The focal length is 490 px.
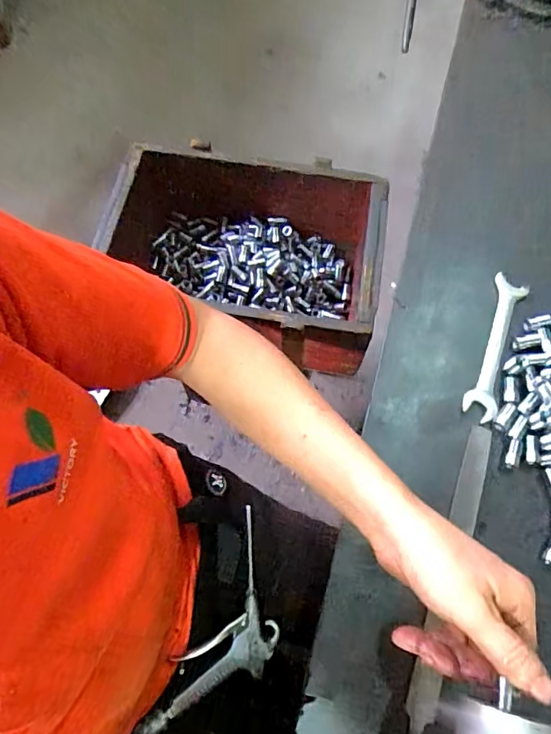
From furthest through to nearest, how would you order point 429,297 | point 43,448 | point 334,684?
point 429,297 → point 334,684 → point 43,448

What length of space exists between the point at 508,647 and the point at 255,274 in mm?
522

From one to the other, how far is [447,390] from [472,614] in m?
0.266

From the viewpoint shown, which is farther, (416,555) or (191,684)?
(191,684)

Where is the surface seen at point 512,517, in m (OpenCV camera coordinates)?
(0.222, 0.140, 0.453)

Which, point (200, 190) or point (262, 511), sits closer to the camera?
point (262, 511)

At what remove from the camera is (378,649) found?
0.415 meters

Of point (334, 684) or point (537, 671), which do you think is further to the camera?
point (334, 684)

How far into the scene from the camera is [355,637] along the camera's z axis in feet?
1.383

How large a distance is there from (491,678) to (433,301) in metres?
0.365

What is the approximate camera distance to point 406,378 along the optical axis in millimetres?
498

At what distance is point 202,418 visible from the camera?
3.578ft

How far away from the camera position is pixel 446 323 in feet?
1.739

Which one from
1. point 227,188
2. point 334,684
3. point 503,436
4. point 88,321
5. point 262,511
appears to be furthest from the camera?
point 227,188

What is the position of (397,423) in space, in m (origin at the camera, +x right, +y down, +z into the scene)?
(0.122, 0.056, 0.483)

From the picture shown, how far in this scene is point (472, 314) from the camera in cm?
53.8

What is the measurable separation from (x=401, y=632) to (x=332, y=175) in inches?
21.49

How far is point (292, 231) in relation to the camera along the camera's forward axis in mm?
744

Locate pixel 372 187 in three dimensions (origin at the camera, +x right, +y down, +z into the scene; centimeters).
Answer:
(13.0, -24.1, 64.8)

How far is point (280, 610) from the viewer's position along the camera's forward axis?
0.596 meters

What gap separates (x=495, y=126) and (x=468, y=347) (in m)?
0.485

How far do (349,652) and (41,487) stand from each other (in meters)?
0.308

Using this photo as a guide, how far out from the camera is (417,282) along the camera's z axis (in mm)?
540
